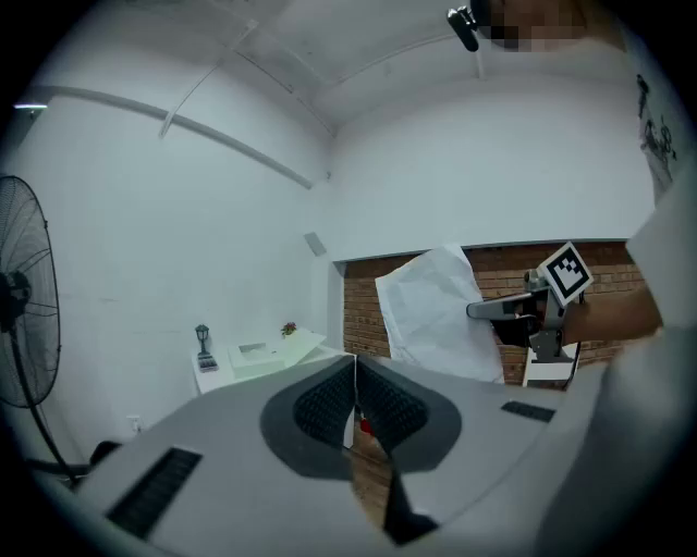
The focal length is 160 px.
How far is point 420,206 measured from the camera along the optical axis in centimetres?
104.0

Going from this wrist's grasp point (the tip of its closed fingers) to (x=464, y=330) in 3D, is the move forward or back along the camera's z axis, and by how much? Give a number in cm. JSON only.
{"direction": "forward", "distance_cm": 13.8}

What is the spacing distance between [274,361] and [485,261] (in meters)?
1.39

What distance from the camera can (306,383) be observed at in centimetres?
7.0

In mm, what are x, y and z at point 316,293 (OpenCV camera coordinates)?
(-313, 145, 1454)

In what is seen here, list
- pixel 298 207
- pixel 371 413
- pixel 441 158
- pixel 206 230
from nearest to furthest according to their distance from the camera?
1. pixel 371 413
2. pixel 206 230
3. pixel 441 158
4. pixel 298 207

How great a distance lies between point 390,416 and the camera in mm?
70

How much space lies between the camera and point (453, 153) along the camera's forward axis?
0.92 meters

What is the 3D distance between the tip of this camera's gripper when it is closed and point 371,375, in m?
0.02

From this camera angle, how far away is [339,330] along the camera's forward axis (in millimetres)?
1477

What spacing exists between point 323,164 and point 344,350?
1.90 meters

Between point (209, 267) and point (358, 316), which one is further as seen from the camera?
point (358, 316)

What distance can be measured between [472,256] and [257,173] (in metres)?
1.66

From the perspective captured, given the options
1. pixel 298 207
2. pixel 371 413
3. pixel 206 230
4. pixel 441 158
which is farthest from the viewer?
pixel 298 207

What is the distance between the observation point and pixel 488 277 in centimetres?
88.5

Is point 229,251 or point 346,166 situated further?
point 346,166

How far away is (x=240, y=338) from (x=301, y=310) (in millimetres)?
534

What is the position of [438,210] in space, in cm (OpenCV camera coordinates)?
(57.9, -44.4, 97.3)

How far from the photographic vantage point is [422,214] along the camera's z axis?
3.389ft

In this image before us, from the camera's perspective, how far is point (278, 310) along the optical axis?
3.830ft

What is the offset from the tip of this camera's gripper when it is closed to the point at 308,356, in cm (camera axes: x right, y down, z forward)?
(-26.8, 43.5, 82.6)

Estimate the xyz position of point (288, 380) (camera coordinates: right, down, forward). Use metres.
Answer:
(-0.032, 0.053, 0.073)

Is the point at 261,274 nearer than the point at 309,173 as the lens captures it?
Yes

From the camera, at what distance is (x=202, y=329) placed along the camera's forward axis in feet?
2.23

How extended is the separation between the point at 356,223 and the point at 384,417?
1353 millimetres

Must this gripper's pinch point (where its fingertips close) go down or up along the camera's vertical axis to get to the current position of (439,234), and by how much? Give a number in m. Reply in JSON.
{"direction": "up", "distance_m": 0.329}

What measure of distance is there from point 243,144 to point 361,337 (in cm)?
178.8
